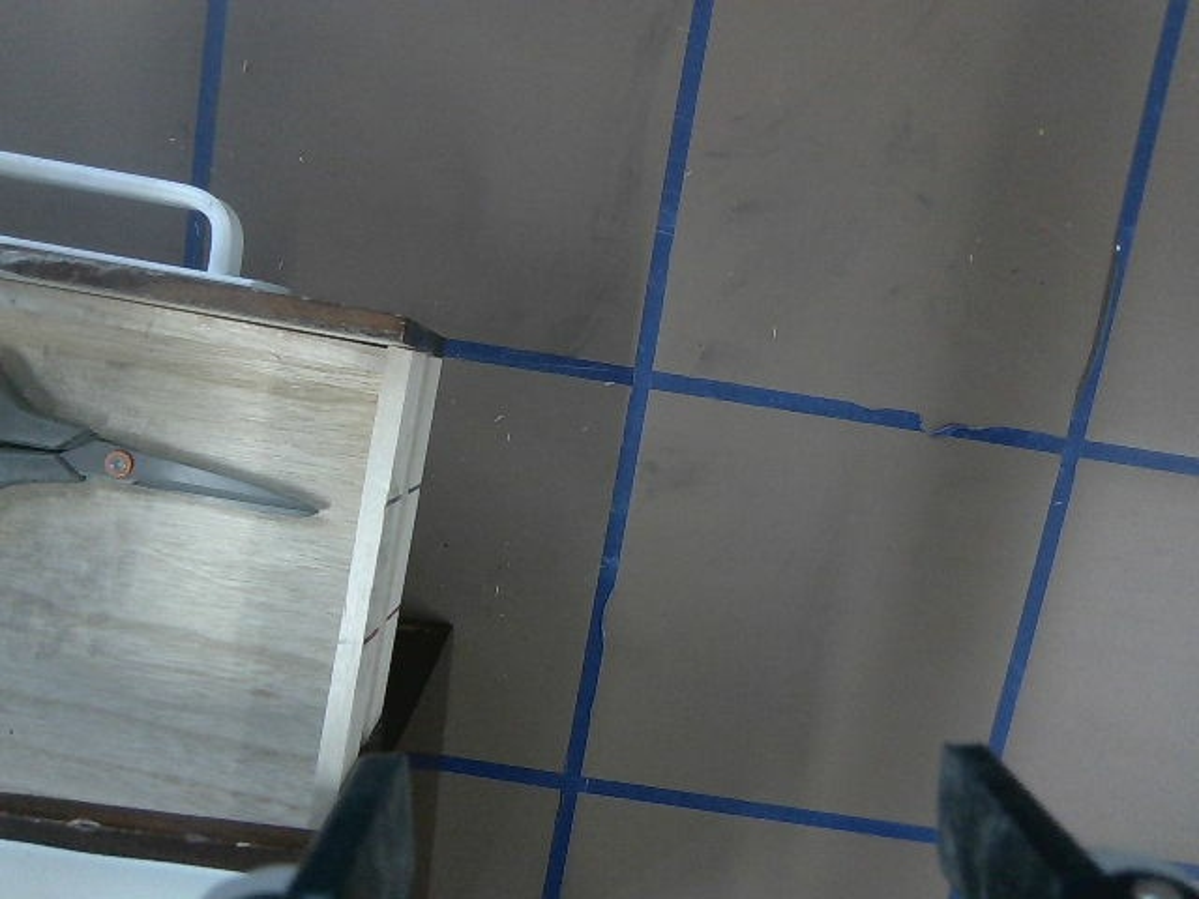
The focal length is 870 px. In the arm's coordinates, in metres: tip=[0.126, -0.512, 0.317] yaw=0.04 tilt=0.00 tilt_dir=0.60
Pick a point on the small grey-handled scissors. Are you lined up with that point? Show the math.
Small grey-handled scissors: pixel (44, 450)
Going straight down, the gripper lands at: (628, 499)
Gap right in the image ≈ -0.237 m
Gap up in the image ≈ 0.047 m
Image right, in the arm's axes = (cos(yaw), sin(yaw)) = (cos(0.04), sin(0.04)) = (0.999, 0.040)
Image up, in the arm's axes = (-sin(yaw), cos(yaw)) = (-0.040, 0.999)
Move = gap right · image right + gap up · image up = -0.237 · (0.999, 0.040) + 0.047 · (-0.040, 0.999) = (-0.239, 0.037) m
New position = tip + move = (0.126, -0.512) + (-0.239, 0.037) = (-0.113, -0.475) m
Distance to move = √((-0.239)² + 0.037²) = 0.242 m
Lined up (within 0.02 m)? 0.242 ≥ 0.02, so no
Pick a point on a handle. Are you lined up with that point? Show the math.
Handle: pixel (34, 169)
Going straight down, the gripper lands at: (628, 499)
Gap right in the image ≈ -0.215 m
Gap up in the image ≈ 0.151 m
Image right, in the arm's axes = (cos(yaw), sin(yaw)) = (cos(0.04), sin(0.04)) = (0.999, 0.040)
Image up, in the arm's axes = (-sin(yaw), cos(yaw)) = (-0.040, 0.999)
Move = gap right · image right + gap up · image up = -0.215 · (0.999, 0.040) + 0.151 · (-0.040, 0.999) = (-0.221, 0.142) m
New position = tip + move = (0.126, -0.512) + (-0.221, 0.142) = (-0.095, -0.370) m
Distance to move = √((-0.221)² + 0.142²) = 0.263 m
Lined up (within 0.02 m)? 0.263 ≥ 0.02, so no
